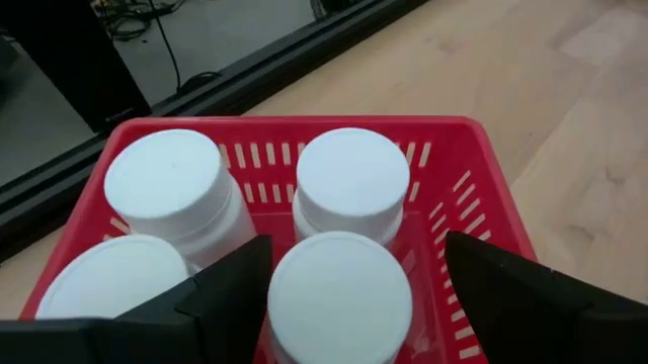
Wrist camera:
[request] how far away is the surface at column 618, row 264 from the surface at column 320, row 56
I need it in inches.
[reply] Estimated: 9 in.
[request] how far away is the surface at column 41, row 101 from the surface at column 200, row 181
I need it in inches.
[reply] Estimated: 77 in.
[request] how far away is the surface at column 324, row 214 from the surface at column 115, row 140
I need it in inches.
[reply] Estimated: 4 in.
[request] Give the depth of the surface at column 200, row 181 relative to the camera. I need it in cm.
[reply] Its depth is about 10 cm.
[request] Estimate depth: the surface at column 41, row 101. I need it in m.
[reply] Around 1.51 m.
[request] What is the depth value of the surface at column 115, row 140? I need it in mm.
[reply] Approximately 132 mm.
